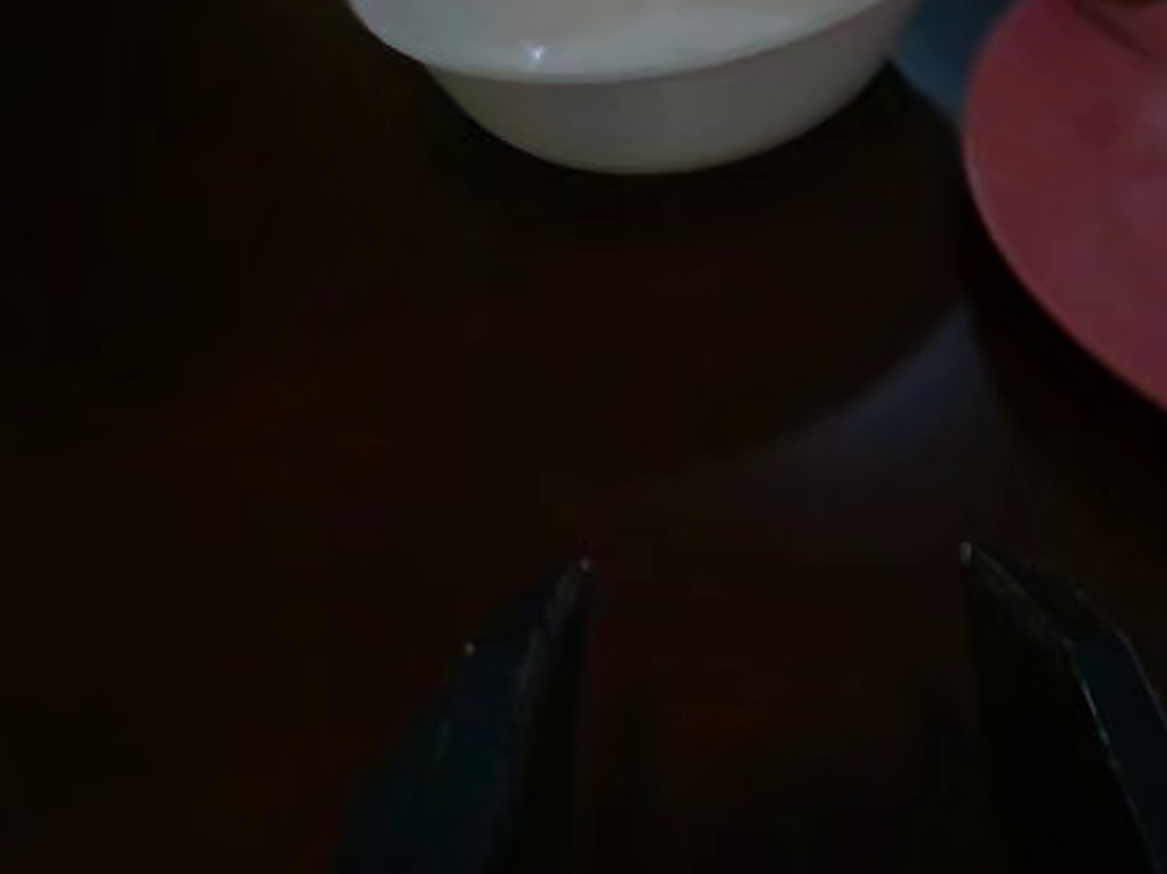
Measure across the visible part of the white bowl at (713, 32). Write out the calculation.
Physical size ≈ 11.9 cm
Endpoints: (373, 32), (898, 32)
Size in the image = 898 − 373 = 525 px
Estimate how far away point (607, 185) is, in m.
0.25
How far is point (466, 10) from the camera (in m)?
0.26
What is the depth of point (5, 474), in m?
0.22
